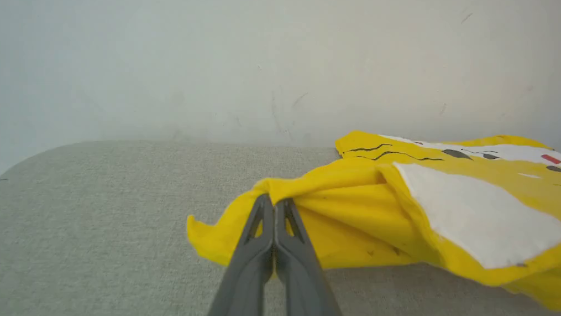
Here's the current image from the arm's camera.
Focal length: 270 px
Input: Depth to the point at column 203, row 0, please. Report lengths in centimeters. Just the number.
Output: 32.3
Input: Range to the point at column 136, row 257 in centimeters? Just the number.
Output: 19.2
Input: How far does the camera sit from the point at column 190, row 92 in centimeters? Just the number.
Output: 40.0
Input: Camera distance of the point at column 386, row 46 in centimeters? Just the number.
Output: 35.5
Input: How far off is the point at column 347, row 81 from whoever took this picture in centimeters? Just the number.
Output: 38.5
